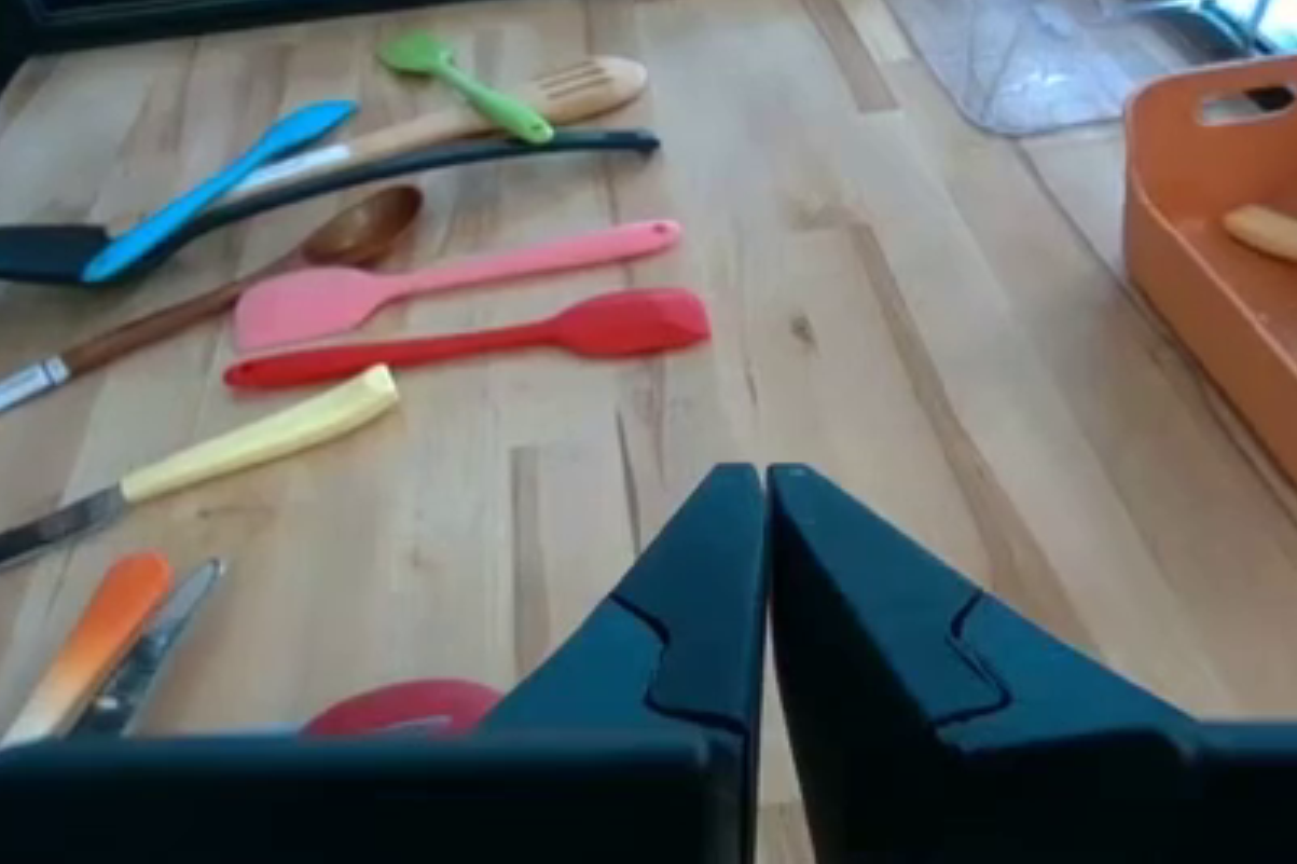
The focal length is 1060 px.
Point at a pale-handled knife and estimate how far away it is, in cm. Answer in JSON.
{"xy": [357, 399], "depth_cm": 42.6}
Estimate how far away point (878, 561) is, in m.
0.08
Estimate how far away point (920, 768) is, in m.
0.06
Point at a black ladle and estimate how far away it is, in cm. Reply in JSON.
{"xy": [33, 254], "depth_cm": 49.1}
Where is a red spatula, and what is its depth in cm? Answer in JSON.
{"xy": [625, 325], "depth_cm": 45.8}
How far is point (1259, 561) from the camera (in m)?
0.36
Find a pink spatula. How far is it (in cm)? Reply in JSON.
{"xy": [308, 302], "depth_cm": 48.0}
